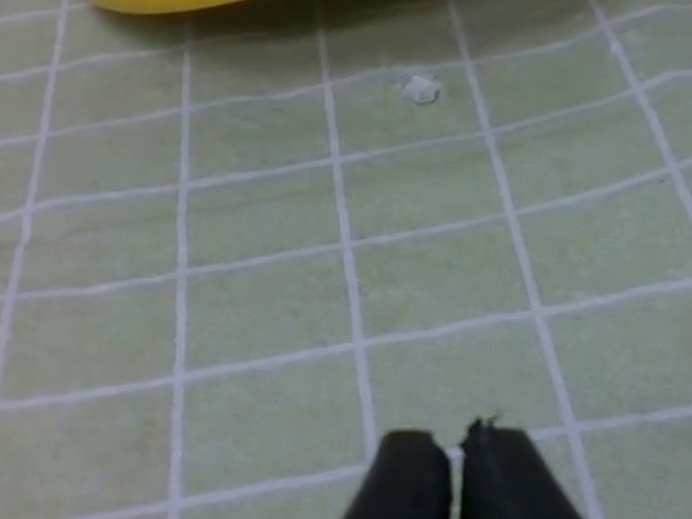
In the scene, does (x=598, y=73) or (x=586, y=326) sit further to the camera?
(x=598, y=73)

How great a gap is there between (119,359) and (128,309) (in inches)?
0.71

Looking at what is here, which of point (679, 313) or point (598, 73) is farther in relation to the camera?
point (598, 73)

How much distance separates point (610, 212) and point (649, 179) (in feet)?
0.056

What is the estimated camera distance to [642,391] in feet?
0.951

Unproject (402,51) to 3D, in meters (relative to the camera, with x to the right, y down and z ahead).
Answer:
(0.019, -0.070, 0.407)

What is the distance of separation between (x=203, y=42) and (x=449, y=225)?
136mm

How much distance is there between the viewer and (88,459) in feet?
0.997

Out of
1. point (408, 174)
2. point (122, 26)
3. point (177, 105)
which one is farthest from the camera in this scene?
point (122, 26)

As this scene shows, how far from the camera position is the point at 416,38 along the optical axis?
0.412 meters

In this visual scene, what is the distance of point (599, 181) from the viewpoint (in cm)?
34.4

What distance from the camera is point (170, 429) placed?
0.307 metres

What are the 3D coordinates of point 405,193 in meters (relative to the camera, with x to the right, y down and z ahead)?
(0.017, -0.019, 0.356)

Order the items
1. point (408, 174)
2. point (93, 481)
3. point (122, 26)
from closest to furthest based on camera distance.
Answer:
point (93, 481) → point (408, 174) → point (122, 26)

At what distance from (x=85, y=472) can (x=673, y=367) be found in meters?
0.145

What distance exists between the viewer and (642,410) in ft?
0.939

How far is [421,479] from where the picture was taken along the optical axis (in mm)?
103

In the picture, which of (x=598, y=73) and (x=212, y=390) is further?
(x=598, y=73)

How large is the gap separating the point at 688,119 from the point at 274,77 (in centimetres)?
13.8

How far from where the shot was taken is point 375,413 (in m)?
0.300

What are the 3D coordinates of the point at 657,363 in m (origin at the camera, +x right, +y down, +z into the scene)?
(0.076, 0.026, 0.295)

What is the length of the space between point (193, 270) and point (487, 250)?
0.273 feet

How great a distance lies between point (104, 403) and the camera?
1.038 ft
